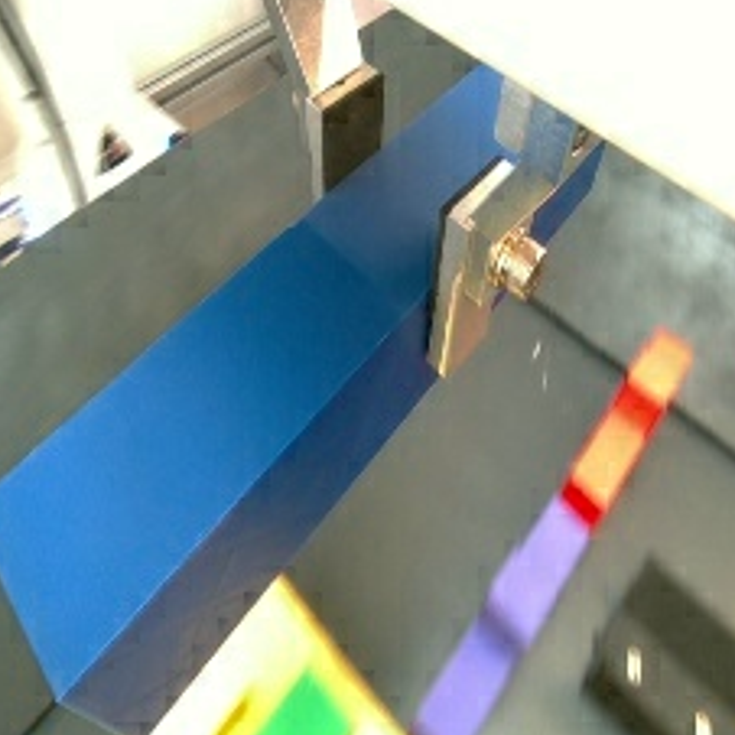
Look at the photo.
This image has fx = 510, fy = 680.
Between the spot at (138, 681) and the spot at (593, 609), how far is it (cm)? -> 38.0
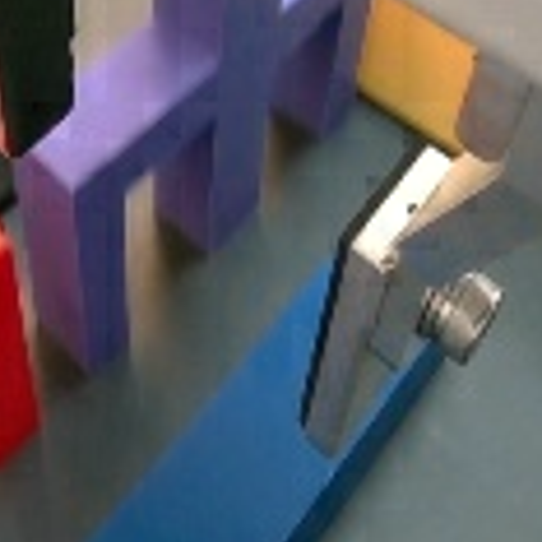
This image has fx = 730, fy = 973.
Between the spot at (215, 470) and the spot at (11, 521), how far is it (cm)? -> 7.3
